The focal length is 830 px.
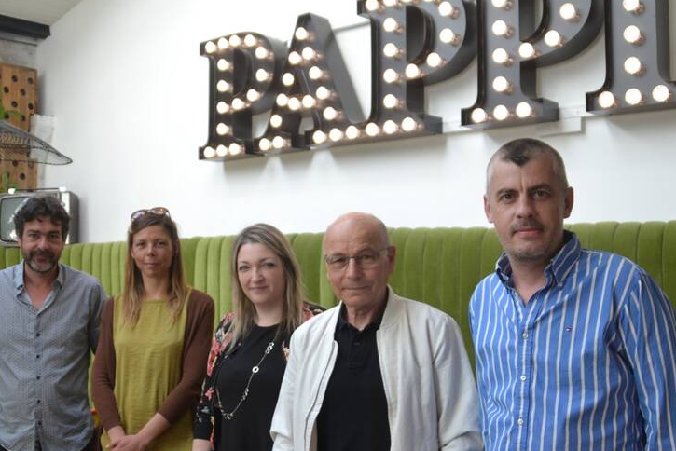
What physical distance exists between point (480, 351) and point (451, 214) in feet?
10.5

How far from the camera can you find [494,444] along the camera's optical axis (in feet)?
6.37

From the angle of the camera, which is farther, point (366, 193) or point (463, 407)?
point (366, 193)

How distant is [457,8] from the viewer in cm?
512

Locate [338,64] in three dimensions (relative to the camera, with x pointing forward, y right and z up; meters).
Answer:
(5.86, 0.00, 1.13)

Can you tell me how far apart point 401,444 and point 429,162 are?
333 cm

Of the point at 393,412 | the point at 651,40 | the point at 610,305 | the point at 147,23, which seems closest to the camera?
the point at 610,305

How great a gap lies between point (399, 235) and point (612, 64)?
5.15 feet

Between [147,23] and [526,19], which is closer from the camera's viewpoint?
[526,19]

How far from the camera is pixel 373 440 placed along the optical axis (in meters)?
2.27

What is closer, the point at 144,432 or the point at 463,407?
the point at 463,407

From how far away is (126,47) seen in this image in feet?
25.6

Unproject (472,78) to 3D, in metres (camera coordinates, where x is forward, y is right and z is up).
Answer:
(5.20, 0.83, 0.91)

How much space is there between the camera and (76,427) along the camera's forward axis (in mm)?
3413

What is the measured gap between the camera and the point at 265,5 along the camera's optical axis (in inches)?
256

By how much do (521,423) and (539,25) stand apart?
11.0 feet

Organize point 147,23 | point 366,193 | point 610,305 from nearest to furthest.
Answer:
1. point 610,305
2. point 366,193
3. point 147,23

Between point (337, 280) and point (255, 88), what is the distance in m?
4.10

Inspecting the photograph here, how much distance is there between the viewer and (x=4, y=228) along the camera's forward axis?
7.64m

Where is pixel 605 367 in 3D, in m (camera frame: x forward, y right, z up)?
(1.79, 0.57, -0.30)

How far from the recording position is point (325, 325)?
2.47 metres

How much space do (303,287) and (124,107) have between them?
5.25 meters

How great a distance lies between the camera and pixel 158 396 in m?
3.15
